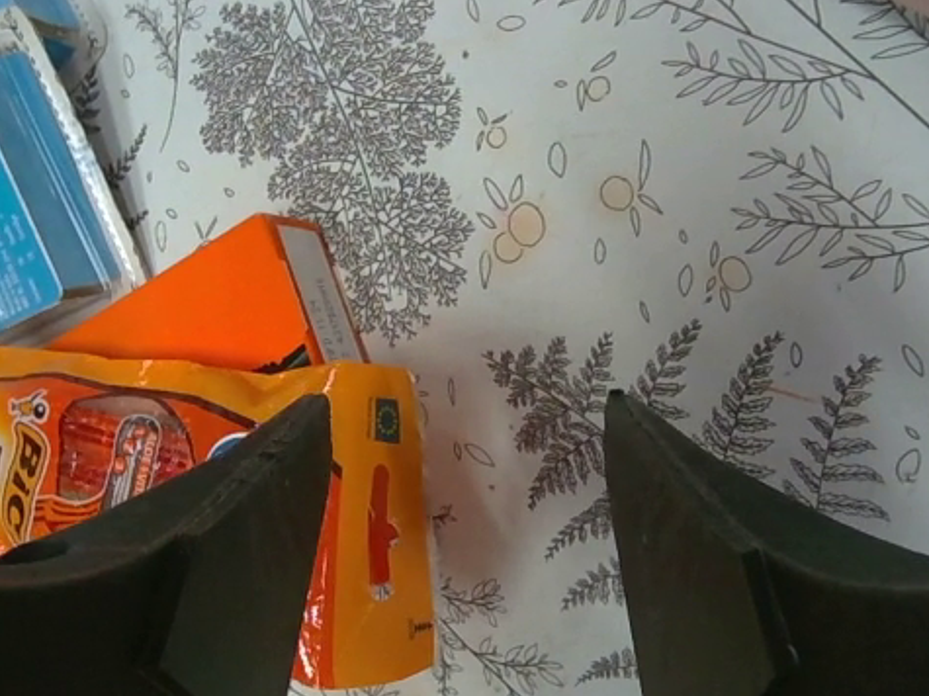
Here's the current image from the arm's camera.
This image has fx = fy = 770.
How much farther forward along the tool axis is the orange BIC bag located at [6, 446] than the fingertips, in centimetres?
Approximately 2.5 cm

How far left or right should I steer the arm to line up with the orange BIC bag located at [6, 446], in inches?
5.0 in left

